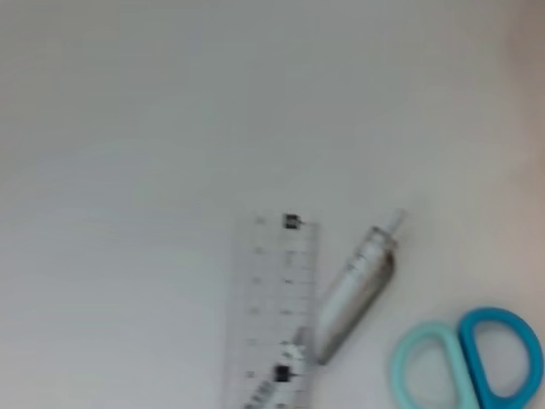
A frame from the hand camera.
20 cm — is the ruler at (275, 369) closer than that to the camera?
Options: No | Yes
No
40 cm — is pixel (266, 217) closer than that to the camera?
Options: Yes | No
Yes
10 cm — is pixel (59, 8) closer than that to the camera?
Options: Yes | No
No
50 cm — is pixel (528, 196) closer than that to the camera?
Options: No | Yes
Yes
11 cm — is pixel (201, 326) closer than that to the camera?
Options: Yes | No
No
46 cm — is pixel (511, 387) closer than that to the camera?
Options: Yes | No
Yes
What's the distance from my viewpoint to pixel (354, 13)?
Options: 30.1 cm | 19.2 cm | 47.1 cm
30.1 cm
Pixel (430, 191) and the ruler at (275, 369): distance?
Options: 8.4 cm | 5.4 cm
8.4 cm
